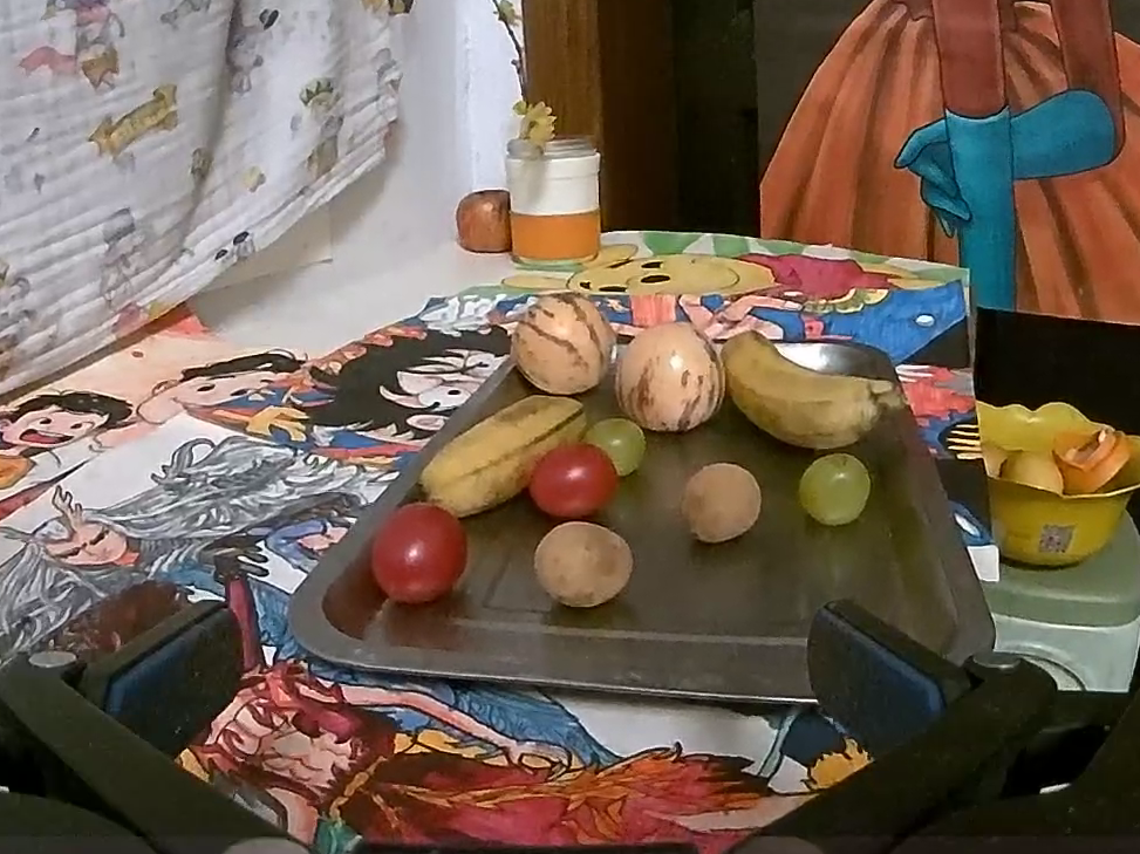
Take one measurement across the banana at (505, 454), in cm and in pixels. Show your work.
True span: about 3.0 cm
Edge pixels: (485, 420), (525, 486)
Span in the image = sqrt((525 - 485)^2 + (486 - 420)^2) = 77 px
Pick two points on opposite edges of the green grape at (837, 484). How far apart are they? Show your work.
True span: about 2.5 cm
Edge pixels: (819, 521), (851, 456)
Span in the image = sqrt((851 - 819)^2 + (521 - 456)^2) = 72 px
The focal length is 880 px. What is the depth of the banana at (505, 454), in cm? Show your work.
Distance = focal length * true span / span in the image = 880 * 3.0 / 77 = 34.3 cm
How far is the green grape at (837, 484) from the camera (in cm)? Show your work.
Distance = focal length * true span / span in the image = 880 * 2.5 / 72 = 30.6 cm
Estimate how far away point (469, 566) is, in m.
0.297
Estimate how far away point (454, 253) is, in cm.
81.8
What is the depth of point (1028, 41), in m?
0.755
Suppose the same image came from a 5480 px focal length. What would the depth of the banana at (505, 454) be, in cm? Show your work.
Distance = focal length * true span / span in the image = 5480 * 3.0 / 77 = 213.5 cm
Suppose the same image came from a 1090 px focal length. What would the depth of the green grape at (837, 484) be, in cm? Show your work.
Distance = focal length * true span / span in the image = 1090 * 2.5 / 72 = 37.8 cm
